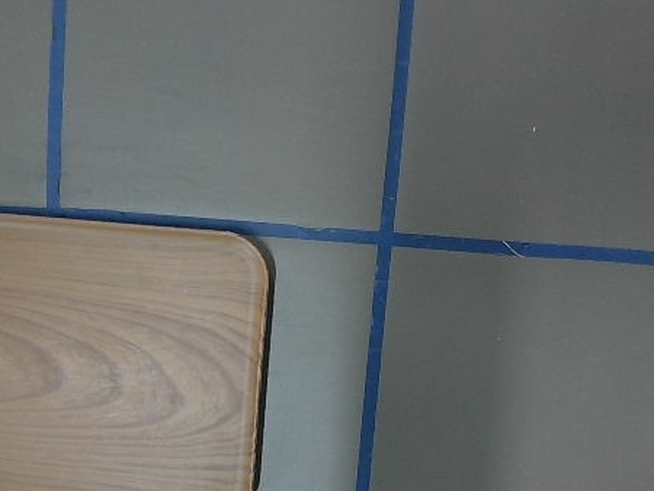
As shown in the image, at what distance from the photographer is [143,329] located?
1.607ft

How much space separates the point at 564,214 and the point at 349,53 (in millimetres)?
190

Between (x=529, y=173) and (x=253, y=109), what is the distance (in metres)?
0.20

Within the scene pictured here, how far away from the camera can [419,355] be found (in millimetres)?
493

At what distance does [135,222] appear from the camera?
1.601 feet

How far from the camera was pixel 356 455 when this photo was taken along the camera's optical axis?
1.628ft

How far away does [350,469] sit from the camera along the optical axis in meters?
0.50

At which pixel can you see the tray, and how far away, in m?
[54,365], 0.491 m

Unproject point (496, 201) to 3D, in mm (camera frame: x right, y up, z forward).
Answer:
(120, 31, 488)

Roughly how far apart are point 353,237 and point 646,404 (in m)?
0.24

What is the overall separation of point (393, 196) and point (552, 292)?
13.4 cm

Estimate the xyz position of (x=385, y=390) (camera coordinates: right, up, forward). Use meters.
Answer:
(0.043, -0.107, 0.494)

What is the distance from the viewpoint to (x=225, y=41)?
0.48m

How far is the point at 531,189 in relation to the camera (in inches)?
19.20

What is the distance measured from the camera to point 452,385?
49.4 centimetres
